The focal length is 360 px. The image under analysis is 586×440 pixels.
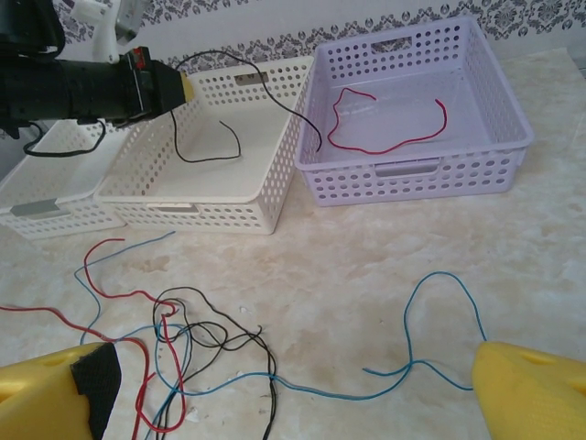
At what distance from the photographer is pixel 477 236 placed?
39.5cm

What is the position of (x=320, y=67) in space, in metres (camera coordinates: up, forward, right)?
(0.268, 0.615, 0.046)

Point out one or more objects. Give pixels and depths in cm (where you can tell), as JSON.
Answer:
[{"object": "red cable", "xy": [387, 150]}, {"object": "purple basket", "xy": [513, 119], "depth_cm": 40.0}, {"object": "blue cable", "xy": [437, 369]}]

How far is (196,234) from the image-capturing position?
51.1 cm

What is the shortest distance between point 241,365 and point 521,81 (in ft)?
1.911

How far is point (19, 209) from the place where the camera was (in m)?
0.521

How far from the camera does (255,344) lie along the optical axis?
0.378 meters

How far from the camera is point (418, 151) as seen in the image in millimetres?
505

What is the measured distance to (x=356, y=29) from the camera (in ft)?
2.028

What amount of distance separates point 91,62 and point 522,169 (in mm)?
504

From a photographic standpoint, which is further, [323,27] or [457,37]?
[323,27]

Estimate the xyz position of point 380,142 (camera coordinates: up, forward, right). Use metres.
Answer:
(0.121, 0.538, 0.130)

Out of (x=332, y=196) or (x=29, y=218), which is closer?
(x=332, y=196)

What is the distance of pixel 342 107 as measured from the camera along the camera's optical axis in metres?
0.622

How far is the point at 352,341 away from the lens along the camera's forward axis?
354 millimetres

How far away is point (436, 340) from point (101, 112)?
401 mm

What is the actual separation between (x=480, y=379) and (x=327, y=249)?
34.4cm
